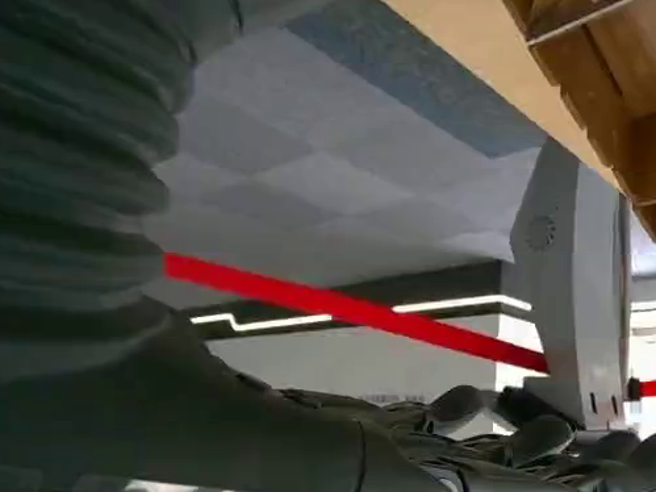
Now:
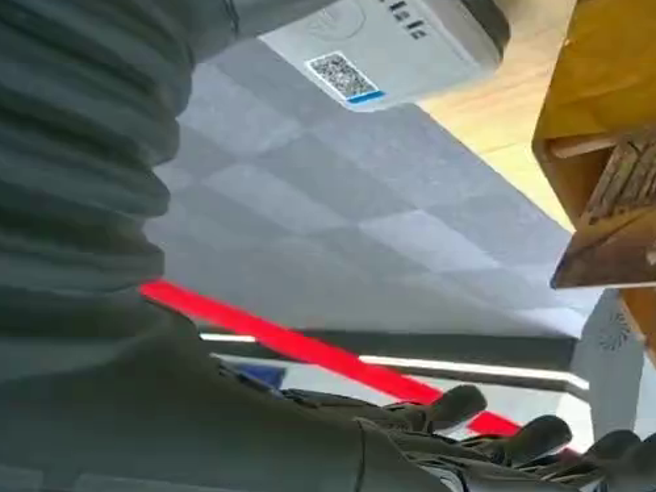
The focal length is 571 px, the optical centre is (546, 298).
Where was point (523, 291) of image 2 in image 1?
[443, 219]
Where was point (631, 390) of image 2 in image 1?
[567, 282]
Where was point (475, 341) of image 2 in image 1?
[403, 281]
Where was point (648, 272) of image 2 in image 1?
[592, 6]
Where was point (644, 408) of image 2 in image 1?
[582, 297]
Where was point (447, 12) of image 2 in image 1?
out of view
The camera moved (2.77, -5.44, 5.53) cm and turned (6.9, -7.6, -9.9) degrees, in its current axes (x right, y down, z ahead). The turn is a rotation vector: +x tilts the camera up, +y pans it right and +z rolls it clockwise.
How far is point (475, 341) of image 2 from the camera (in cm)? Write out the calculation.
Match in image 1: (403, 281)
Lens distortion: small
Corrected for the turn = (403, 281) rotated by (-6.9, 7.6, 9.9) degrees = (480, 332)
Parallax in y = 332 - 341 = -9 px, too small to triangulate
Estimated depth ≈ 367.6 cm
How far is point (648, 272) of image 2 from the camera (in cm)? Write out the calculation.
Match in image 1: (592, 6)
Lens distortion: small
Corrected for the turn = (592, 6) rotated by (-6.9, 7.6, 9.9) degrees = (708, 100)
Parallax in y = 100 - 272 = -172 px
Pixels from centre = 100 - 298 = -198 px
Depth = (focal length · move down - pixels from centre · move ahead) / parallax = (571 · (-5.44) - (-198) · 5.53) / (-172) = (-3106.24 - (-1094.94)) / (-172) = -2011.3 / (-172) = 11.7 cm
